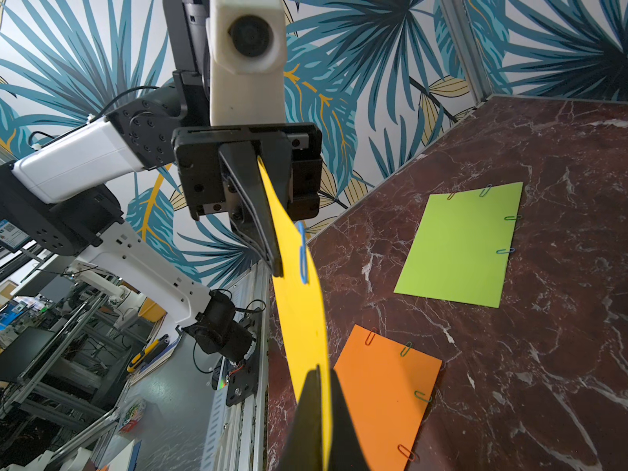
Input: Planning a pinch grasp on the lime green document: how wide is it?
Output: Approximately 147 mm
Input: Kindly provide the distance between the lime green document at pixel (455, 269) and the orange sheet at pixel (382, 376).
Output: Approximately 178 mm
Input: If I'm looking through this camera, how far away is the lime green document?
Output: Approximately 390 mm
